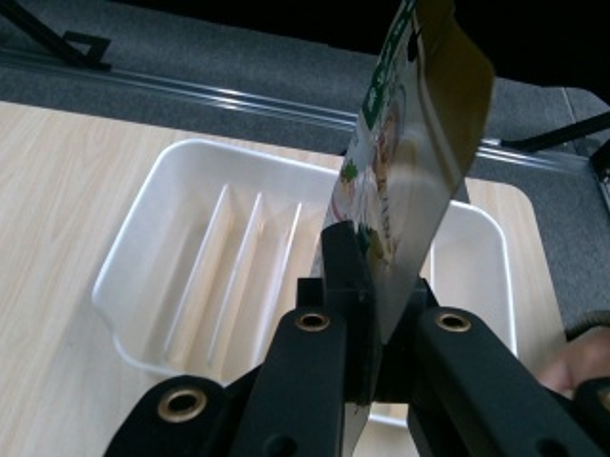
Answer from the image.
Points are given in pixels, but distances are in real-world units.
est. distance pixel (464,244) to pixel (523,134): 137.0 cm
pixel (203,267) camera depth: 30.7 cm
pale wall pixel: can't see any pale wall
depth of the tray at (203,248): 28.8 cm
